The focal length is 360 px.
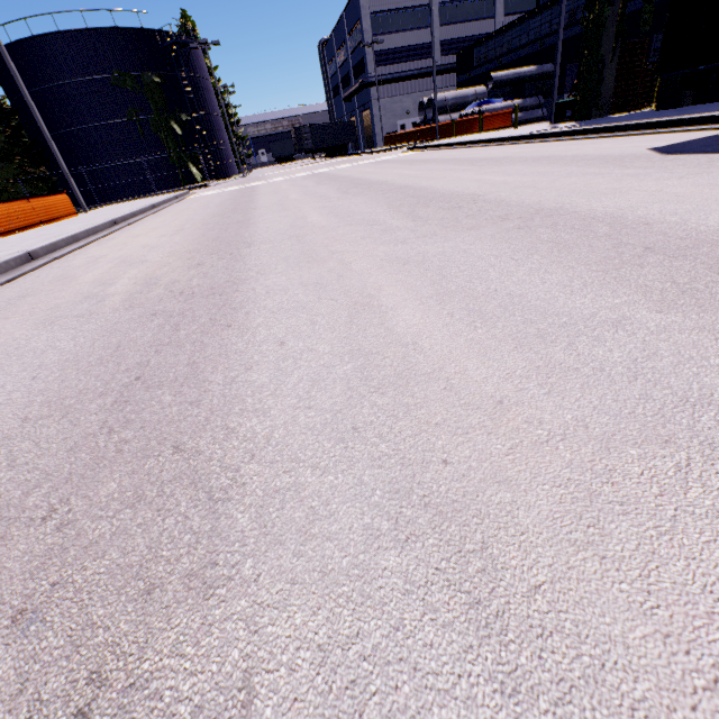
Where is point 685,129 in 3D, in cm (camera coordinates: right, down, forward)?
(778, -548, 857)

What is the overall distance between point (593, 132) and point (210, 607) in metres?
15.2

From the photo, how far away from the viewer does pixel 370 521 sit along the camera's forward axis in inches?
45.3

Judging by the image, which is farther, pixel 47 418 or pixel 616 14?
pixel 616 14

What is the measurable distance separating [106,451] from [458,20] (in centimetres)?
5738

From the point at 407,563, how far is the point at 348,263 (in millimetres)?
3137

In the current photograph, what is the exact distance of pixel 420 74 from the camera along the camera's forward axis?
4175 centimetres

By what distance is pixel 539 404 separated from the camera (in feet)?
4.85

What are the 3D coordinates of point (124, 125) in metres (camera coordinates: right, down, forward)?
(-20.87, -20.77, 31.88)

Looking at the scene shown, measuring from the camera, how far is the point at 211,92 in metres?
38.1

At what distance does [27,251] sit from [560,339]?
979 cm

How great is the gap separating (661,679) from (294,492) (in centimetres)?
104

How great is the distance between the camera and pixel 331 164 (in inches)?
1123

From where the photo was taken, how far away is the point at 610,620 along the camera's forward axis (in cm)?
83

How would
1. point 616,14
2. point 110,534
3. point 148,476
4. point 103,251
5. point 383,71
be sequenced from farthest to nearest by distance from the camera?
point 383,71 → point 616,14 → point 103,251 → point 148,476 → point 110,534

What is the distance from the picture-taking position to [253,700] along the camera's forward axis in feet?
2.68

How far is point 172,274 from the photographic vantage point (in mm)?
4609

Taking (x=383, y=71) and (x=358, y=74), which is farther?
(x=358, y=74)

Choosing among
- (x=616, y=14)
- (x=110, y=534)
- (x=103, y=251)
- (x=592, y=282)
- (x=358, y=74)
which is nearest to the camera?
(x=110, y=534)

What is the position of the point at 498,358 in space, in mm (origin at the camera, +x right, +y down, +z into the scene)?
(698, -3, 1810)

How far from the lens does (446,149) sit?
758 inches

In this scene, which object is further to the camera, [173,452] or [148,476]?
[173,452]

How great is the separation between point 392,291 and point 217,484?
6.39ft
